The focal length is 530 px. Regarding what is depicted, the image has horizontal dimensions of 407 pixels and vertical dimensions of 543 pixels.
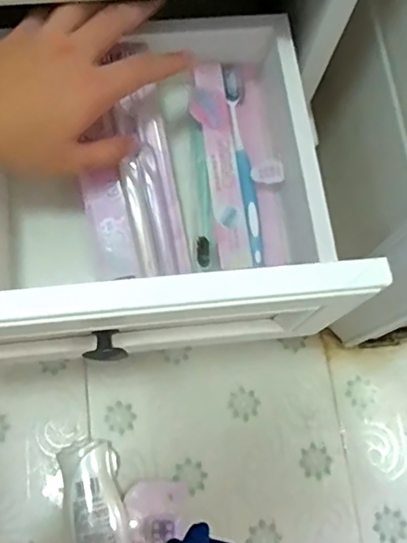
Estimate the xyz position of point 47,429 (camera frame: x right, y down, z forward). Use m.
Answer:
(-0.182, 0.185, 0.607)

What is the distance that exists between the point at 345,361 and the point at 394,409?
8.0 cm

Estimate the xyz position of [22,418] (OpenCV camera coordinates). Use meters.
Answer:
(-0.212, 0.173, 0.608)

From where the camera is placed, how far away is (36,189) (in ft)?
1.486

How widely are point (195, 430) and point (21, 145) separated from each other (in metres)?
0.417

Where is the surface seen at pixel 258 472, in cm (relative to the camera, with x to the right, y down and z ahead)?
(6.2, 23.0, 61.0)

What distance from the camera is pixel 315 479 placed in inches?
24.40

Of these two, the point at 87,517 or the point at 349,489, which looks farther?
the point at 349,489

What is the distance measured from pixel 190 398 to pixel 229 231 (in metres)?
0.290

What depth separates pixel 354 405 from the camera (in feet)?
2.169

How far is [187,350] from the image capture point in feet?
2.136

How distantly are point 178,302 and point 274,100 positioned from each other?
243 mm

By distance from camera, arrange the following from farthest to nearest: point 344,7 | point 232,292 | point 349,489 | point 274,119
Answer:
point 349,489 → point 274,119 → point 344,7 → point 232,292

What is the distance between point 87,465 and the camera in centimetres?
56.9

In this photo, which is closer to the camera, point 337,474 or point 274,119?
point 274,119

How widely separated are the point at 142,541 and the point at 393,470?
0.981 ft

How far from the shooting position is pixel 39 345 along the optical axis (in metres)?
0.389

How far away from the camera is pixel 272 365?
0.660 meters

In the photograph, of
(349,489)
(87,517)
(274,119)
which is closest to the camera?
(274,119)

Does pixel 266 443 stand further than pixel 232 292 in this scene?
Yes

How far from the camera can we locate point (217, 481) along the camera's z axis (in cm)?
60.4

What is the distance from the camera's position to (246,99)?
0.472 m
